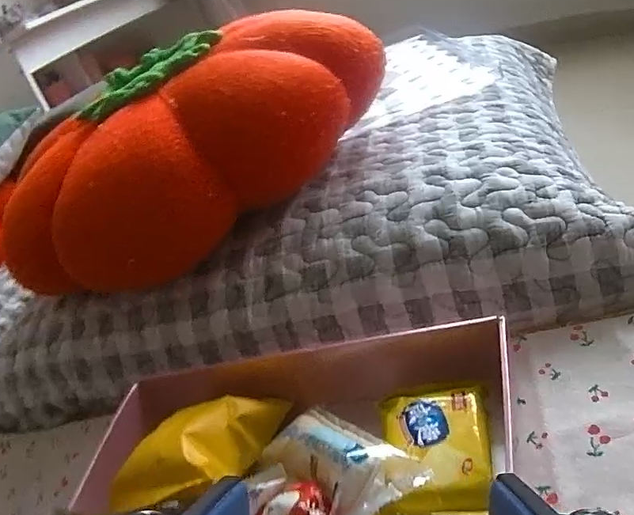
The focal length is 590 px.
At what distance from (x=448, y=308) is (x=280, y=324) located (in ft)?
0.370

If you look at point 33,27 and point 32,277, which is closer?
point 32,277

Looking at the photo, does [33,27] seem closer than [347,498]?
No

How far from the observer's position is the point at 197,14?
1.957 metres

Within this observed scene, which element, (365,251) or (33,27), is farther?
(33,27)

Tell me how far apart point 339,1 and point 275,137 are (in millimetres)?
1818

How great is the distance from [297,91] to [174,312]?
0.182 meters

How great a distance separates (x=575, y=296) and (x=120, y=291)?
1.117 ft

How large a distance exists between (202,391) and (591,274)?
0.847ft

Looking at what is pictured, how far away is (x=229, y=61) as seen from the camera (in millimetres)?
417

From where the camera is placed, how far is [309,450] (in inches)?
11.35

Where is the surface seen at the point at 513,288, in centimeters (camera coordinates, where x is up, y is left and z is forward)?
(-1.7, -11.9, 34.5)

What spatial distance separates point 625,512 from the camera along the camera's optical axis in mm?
221

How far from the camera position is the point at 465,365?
0.313 m

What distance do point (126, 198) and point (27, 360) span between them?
20.3 centimetres

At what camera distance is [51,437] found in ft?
1.513

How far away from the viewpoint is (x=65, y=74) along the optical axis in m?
1.695

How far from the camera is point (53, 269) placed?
441mm

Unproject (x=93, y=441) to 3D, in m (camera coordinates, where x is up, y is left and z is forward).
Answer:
(-0.139, 0.180, 0.429)

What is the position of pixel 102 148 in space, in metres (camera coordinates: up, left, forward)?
(0.082, 0.154, 0.402)

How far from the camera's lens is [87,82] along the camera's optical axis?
1.763 meters

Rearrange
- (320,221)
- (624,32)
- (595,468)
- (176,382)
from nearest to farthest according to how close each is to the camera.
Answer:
(595,468) < (176,382) < (320,221) < (624,32)

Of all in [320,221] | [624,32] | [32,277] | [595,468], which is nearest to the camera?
[595,468]
